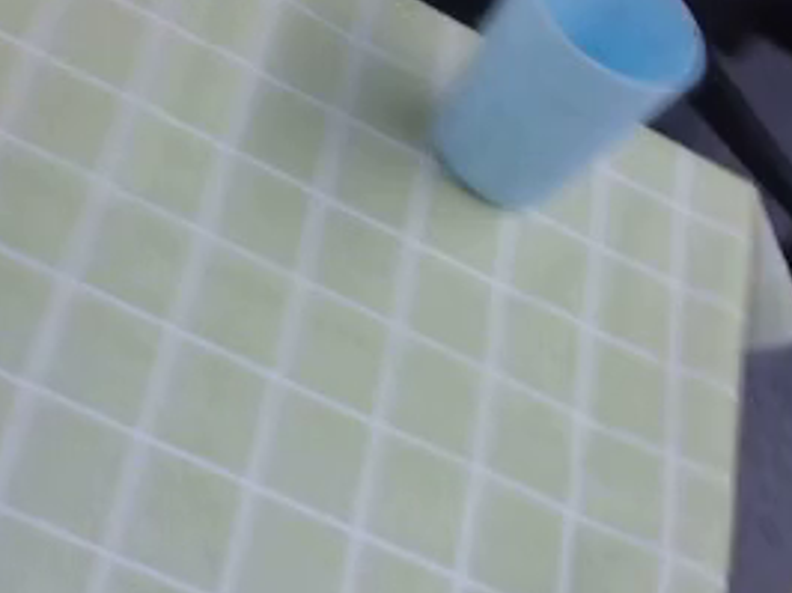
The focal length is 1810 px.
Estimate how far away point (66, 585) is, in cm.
57.4
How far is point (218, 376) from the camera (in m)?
0.66
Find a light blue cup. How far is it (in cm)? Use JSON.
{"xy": [564, 67], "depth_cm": 71.7}
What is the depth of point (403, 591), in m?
0.64
